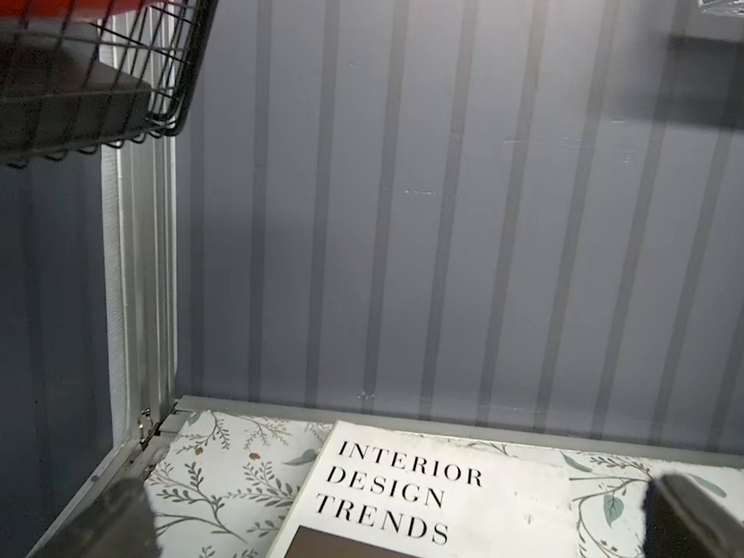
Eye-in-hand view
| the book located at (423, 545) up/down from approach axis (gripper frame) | down 199 mm |
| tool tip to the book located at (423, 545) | 231 mm |
